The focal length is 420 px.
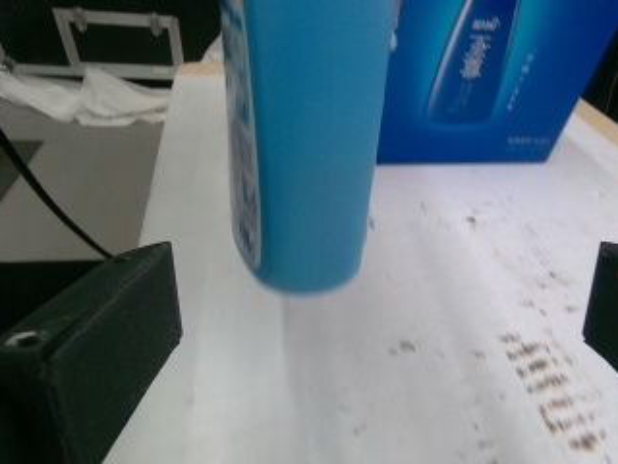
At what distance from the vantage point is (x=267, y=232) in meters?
0.136

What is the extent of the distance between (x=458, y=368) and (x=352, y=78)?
19.2 centimetres

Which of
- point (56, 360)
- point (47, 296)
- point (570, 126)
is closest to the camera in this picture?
point (56, 360)

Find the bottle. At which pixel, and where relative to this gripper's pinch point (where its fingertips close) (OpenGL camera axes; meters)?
[308, 145], offset (-0.018, 0.030, -0.005)

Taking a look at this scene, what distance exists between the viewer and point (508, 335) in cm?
25.6

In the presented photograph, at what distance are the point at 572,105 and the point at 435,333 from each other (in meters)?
0.276

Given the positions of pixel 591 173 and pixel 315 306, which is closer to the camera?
pixel 315 306

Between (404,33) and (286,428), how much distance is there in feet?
0.935

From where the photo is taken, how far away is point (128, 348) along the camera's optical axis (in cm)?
7.6

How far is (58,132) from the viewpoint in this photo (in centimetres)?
168.1

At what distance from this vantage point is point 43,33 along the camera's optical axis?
5.563 feet

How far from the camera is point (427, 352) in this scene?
0.245m

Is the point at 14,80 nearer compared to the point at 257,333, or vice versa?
the point at 257,333

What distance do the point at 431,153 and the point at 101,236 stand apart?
1145 mm

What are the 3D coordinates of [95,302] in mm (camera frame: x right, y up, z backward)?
(-34, -11, -70)

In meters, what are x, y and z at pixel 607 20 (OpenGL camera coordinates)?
(0.246, 0.175, -0.324)

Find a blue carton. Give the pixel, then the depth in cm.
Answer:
(503, 66), 34.0 cm

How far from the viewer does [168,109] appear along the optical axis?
454 mm

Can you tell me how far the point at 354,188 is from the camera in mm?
129
